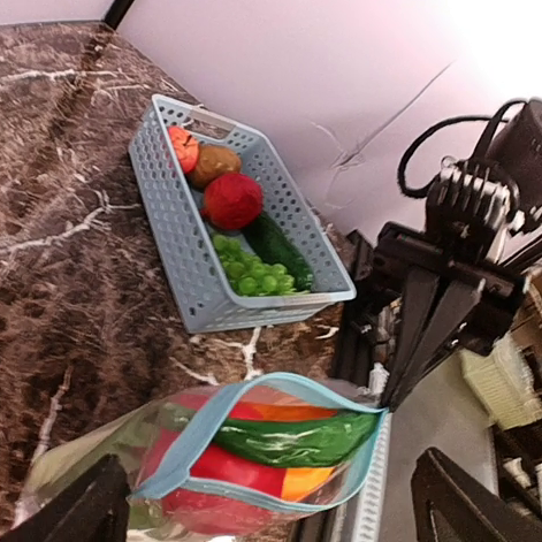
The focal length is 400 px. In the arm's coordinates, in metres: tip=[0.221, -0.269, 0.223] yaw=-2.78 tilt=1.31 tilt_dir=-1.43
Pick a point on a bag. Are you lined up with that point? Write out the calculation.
Bag: pixel (241, 458)
Spot straight below the gripper: (77, 526)
Offset right in the picture ≈ 0.014 m
Offset up in the picture ≈ 0.018 m
Picture right, in the arm's axes = (cos(yaw), sin(yaw)) = (cos(-2.78), sin(-2.78)) = (-0.935, -0.354)
Picture up, in the arm's axes = (-sin(yaw), cos(yaw)) = (0.354, -0.935)
Move = offset right · picture right + offset up · picture up = 0.014 · (-0.935, -0.354) + 0.018 · (0.354, -0.935) = (-0.007, -0.022) m
Goal = tip + move = (0.221, -0.269) + (-0.007, -0.022) = (0.214, -0.291) m
Distance to move = √((-0.007)² + (-0.022)²) = 0.023 m
Lined up (within 0.02 m)? 0.023 ≥ 0.02, so no
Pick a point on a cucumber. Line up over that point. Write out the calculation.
Cucumber: pixel (266, 237)
Spot straight below the gripper: (77, 526)
Offset right in the picture ≈ 0.138 m
Offset up in the picture ≈ 0.369 m
Picture right, in the arm's axes = (cos(yaw), sin(yaw)) = (cos(-2.78), sin(-2.78)) = (-0.935, -0.354)
Picture up, in the arm's axes = (-sin(yaw), cos(yaw)) = (0.354, -0.935)
Move = offset right · picture right + offset up · picture up = 0.138 · (-0.935, -0.354) + 0.369 · (0.354, -0.935) = (0.002, -0.394) m
Goal = tip + move = (0.221, -0.269) + (0.002, -0.394) = (0.223, -0.663) m
Distance to move = √(0.002² + (-0.394)²) = 0.394 m
Lined up already (within 0.02 m)? 0.394 ≥ 0.02, so no
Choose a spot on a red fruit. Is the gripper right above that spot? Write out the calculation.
Red fruit: pixel (233, 197)
Spot straight below the gripper: (77, 526)
Offset right in the picture ≈ 0.064 m
Offset up in the picture ≈ 0.363 m
Picture right, in the arm's axes = (cos(yaw), sin(yaw)) = (cos(-2.78), sin(-2.78)) = (-0.935, -0.354)
Picture up, in the arm's axes = (-sin(yaw), cos(yaw)) = (0.354, -0.935)
Move = offset right · picture right + offset up · picture up = 0.064 · (-0.935, -0.354) + 0.363 · (0.354, -0.935) = (0.069, -0.362) m
Goal = tip + move = (0.221, -0.269) + (0.069, -0.362) = (0.290, -0.631) m
Distance to move = √(0.069² + (-0.362)²) = 0.369 m
Lined up (within 0.02 m)? 0.369 ≥ 0.02, so no
